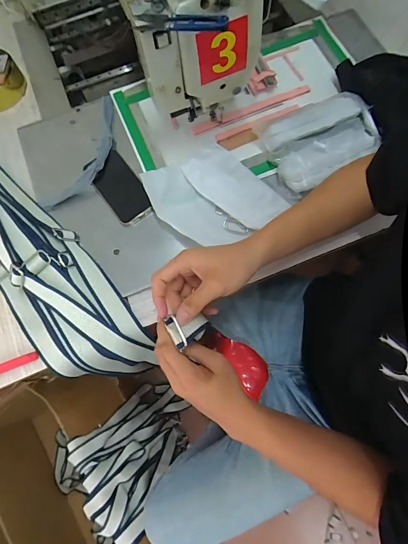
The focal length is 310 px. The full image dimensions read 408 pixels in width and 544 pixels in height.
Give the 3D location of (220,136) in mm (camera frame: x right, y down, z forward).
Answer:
(30, -255, 584)

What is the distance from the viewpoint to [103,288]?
51.0 cm

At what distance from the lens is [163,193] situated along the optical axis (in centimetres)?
53.1

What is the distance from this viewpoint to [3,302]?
52.4cm

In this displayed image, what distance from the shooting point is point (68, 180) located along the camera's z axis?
1.891 ft

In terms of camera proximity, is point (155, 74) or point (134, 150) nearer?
point (155, 74)

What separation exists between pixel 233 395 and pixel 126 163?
44.3 centimetres

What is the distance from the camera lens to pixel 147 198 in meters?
0.53

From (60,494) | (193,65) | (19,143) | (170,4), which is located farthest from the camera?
(60,494)

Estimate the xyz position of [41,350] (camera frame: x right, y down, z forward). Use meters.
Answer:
(-0.260, 0.126, 0.498)

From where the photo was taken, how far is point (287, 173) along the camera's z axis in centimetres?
53.2

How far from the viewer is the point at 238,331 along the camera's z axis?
654 mm

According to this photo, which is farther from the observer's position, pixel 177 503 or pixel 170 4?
pixel 177 503

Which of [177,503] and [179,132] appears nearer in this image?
[177,503]

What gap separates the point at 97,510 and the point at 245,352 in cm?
46.3

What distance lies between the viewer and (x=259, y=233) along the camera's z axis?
16.34 inches

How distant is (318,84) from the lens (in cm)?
60.3

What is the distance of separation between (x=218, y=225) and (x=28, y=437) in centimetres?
111.4

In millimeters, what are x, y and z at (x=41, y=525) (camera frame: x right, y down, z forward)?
(-495, 773, 948)

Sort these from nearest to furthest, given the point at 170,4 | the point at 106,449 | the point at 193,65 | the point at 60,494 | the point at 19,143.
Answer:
the point at 170,4 < the point at 193,65 < the point at 19,143 < the point at 106,449 < the point at 60,494

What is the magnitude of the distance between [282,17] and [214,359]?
2.513 feet

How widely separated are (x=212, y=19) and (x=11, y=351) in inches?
21.27

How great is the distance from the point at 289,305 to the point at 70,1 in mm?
730
